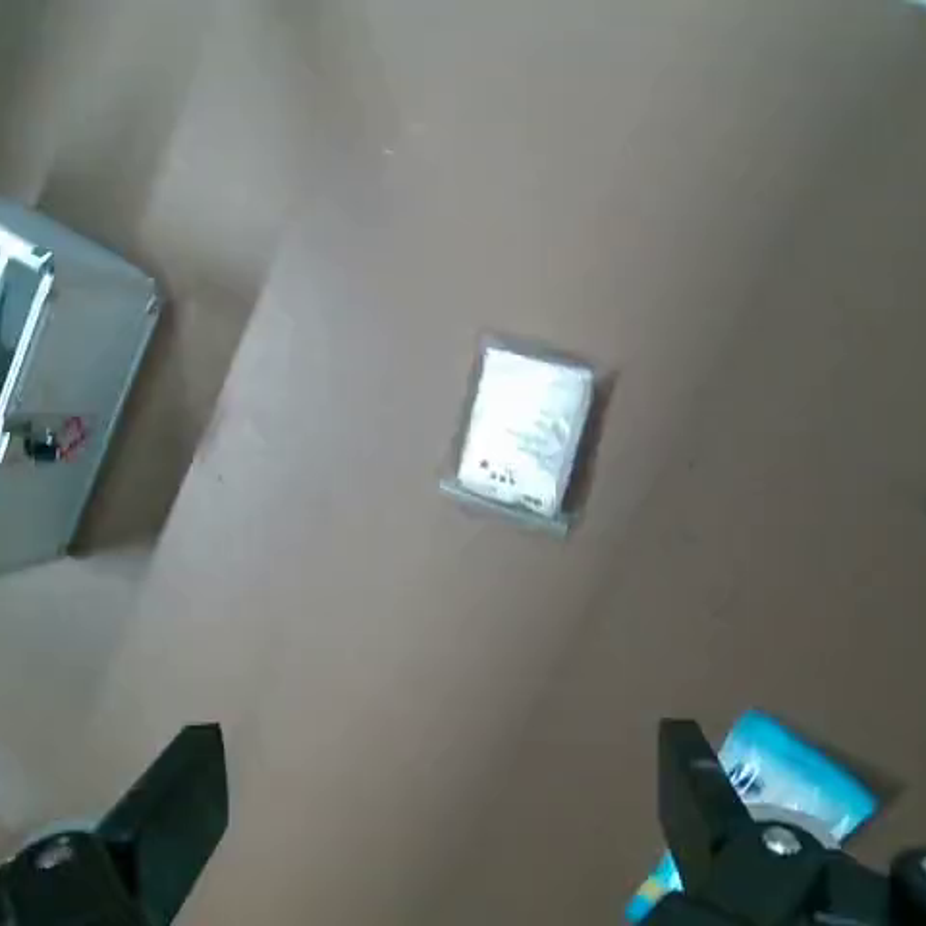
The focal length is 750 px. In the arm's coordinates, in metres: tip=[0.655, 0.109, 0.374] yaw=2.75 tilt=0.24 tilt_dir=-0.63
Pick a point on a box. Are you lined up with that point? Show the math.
Box: at (26, 352)
Where the gripper would land: (600, 513)
Error right in the image ~ -0.348 m
Error up in the image ~ 0.110 m
Image right, in the arm's axes = (cos(yaw), sin(yaw)) = (cos(2.75), sin(2.75)) = (-0.924, 0.382)
Image up, in the arm's axes = (-sin(yaw), cos(yaw)) = (-0.382, -0.924)
Move = error right * image right + error up * image up = -0.348 * (-0.924, 0.382) + 0.110 * (-0.382, -0.924) = (0.280, -0.235) m
New position = tip + move = (0.655, 0.109) + (0.280, -0.235) = (0.935, -0.126) m
Length of the move = sqrt(0.280**2 + (-0.235)**2) = 0.366 m
Lined up (within 0.02 m)? 0.366 >= 0.02, so no
